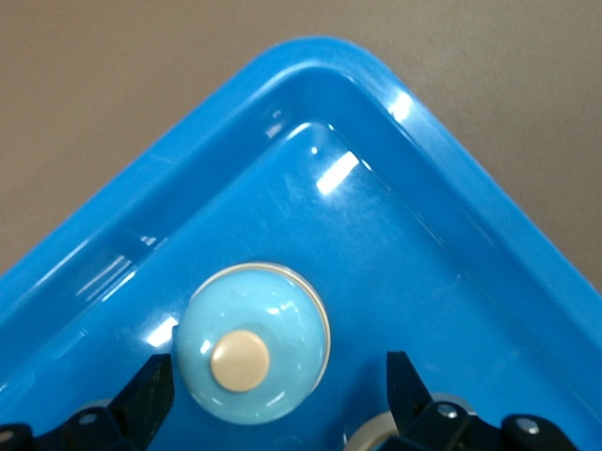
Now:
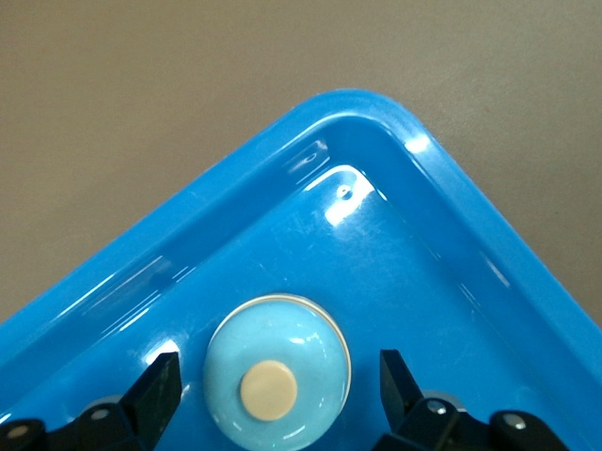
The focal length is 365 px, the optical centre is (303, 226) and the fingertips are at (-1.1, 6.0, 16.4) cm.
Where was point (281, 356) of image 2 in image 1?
[252, 325]
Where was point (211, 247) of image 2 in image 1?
[180, 216]
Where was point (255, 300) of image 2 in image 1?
[229, 269]
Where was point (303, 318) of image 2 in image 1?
[277, 287]
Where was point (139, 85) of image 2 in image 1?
[87, 50]
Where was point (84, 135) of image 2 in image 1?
[32, 108]
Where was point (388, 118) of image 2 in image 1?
[355, 67]
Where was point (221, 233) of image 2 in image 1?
[189, 201]
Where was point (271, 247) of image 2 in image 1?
[243, 214]
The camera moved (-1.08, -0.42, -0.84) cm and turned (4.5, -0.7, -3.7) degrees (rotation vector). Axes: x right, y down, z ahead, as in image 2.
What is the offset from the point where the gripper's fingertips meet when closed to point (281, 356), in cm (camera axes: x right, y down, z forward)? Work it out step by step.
In image 1: (252, 325)
Lens distortion: small
With the camera's turn undone = (252, 325) rotated by (-4.5, 0.7, 3.7) degrees = (248, 353)
Parallax in x = 248 − 281 = -33 px
Pixels from centre = 248 − 303 = -55 px
Depth = (focal length × move right − pixels from centre × move ahead) ÷ parallax = (365 × (-1.08) − (-55) × (-0.84)) ÷ (-33) = (-394.2 − 46.2) ÷ (-33) = -440.4 ÷ (-33) = 13.3 cm
Right of the camera = (x − centre x) × depth ÷ focal length = (281 − 303) × 13.3 ÷ 365 = -0.8 cm
Down from the camera = (y − centre y) × depth ÷ focal length = (356 − 226) × 13.3 ÷ 365 = 4.7 cm
From the fingertips = (right, down, depth) − fingertips = (-0.8, 4.7, 13.3) − (-1.1, 6.0, 16.4) = (0.3, -1.3, -3.1) cm
Between the fingers? maybe
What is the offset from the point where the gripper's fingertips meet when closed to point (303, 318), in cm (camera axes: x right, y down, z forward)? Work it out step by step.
In image 1: (277, 287)
Lens distortion: small
With the camera's turn undone = (277, 287) rotated by (-4.5, 0.7, 3.7) degrees = (276, 315)
Parallax in x = 276 − 303 = -27 px
Pixels from centre = 276 − 303 = -27 px
Depth = (focal length × move right − pixels from centre × move ahead) ÷ parallax = (365 × (-1.08) − (-27) × (-0.84)) ÷ (-27) = (-394.2 − 22.68) ÷ (-27) = -416.88 ÷ (-27) = 15.4 cm
Right of the camera = (x − centre x) × depth ÷ focal length = (303 − 303) × 15.4 ÷ 365 = 0.0 cm
Down from the camera = (y − centre y) × depth ÷ focal length = (318 − 226) × 15.4 ÷ 365 = 3.9 cm
From the fingertips = (right, down, depth) − fingertips = (0.0, 3.9, 15.4) − (-1.1, 6.0, 16.4) = (1.1, -2.1, -1.0) cm
Between the fingers? no
